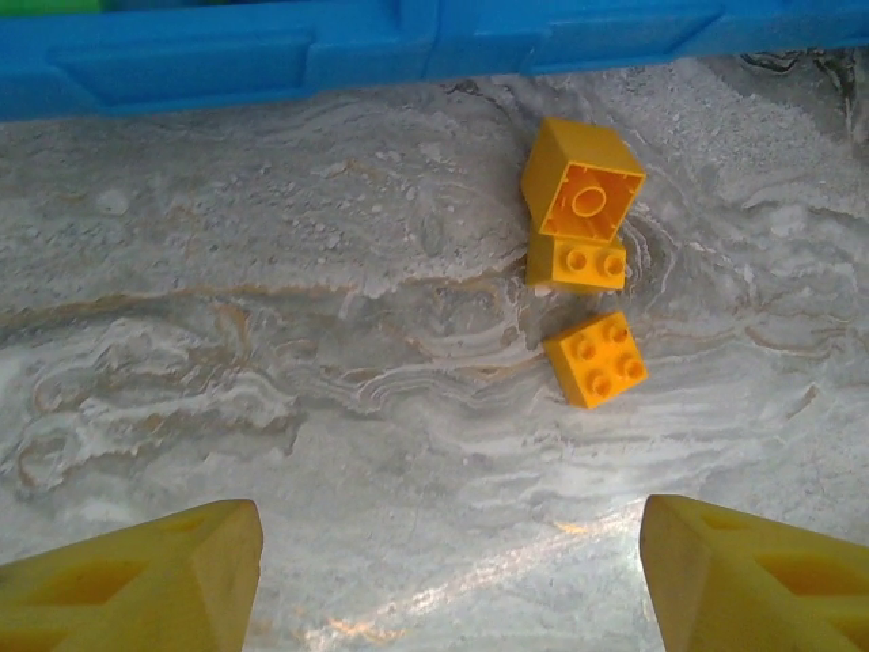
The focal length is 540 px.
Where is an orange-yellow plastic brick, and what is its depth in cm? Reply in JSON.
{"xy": [584, 177], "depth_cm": 20.1}
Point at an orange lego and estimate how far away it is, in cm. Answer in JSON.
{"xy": [595, 359], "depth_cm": 22.0}
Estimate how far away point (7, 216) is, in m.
0.192
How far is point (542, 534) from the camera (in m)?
0.234
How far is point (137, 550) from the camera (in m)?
0.071
